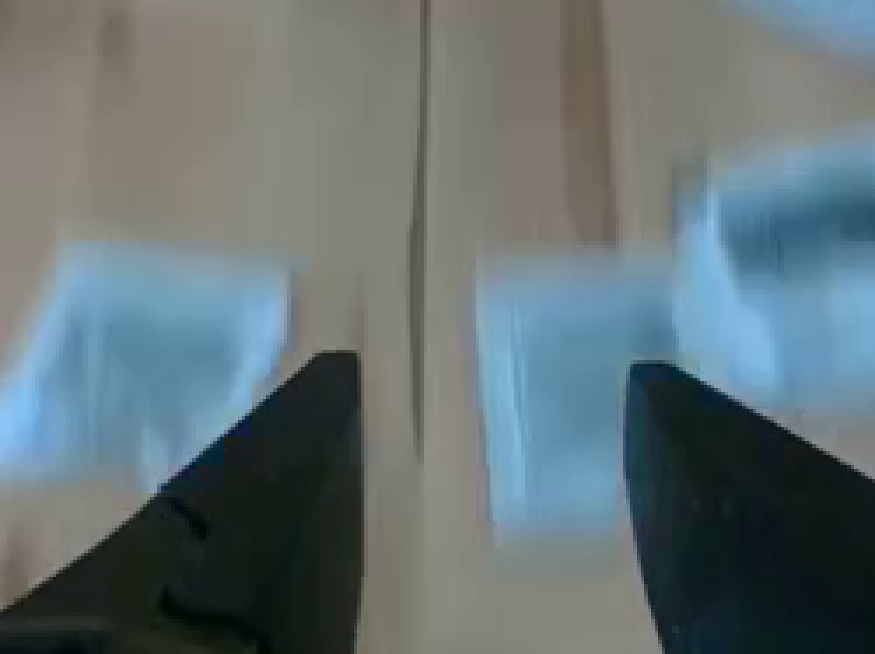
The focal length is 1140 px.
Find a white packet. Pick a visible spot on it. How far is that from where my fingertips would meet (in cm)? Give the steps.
Where the fingertips would meet: at (507, 407), depth ≈ 11.0 cm
White packet: at (138, 375), depth ≈ 24.9 cm
Forward = object depth - fingertip depth = 24.9 - 11.0 = 13.9 cm
Right of the fingertips ≈ -6.8 cm
Down from the fingertips ≈ 1.8 cm
Total distance = sqrt(forward^2 + right^2 + down^2) = sqrt(13.9^2 + (-6.8)^2 + 1.8^2) = 15.6 cm
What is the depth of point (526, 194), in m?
0.26
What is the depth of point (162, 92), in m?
0.28
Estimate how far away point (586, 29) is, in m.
0.28
